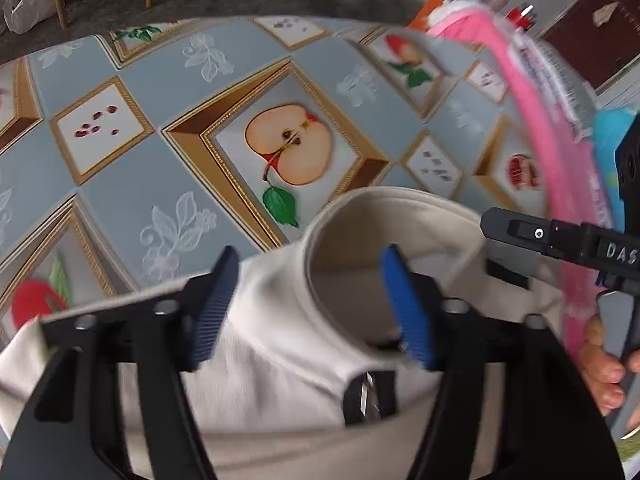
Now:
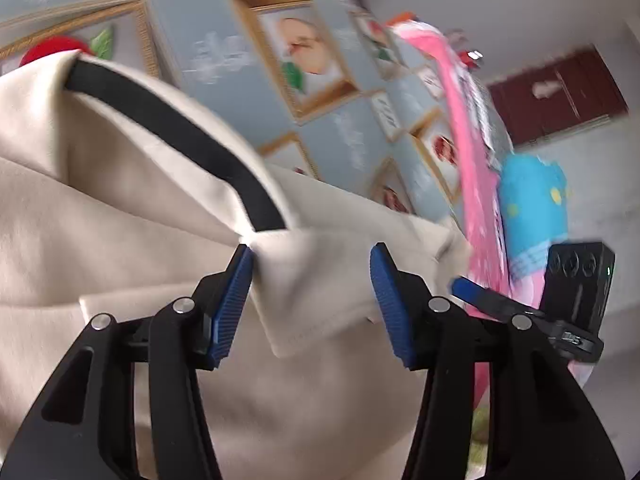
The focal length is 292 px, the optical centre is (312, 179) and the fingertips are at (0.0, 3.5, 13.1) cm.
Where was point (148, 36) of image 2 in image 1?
[92, 250]
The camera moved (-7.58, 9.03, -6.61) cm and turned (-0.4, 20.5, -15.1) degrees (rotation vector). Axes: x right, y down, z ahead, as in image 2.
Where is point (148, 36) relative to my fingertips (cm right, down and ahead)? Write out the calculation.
Same point in image 1: (92, 250)
Lens distortion: too large to triangulate
Depth by eye ≈ 14.6 cm
Right of the camera ≈ -10.3 cm
Down from the camera ≈ -9.0 cm
Offset = (right, down, depth) - fingertips = (-10.3, -9.0, 14.6) - (0.0, 3.5, 13.1) = (-10.3, -12.5, 1.5) cm
Between the fingers? no
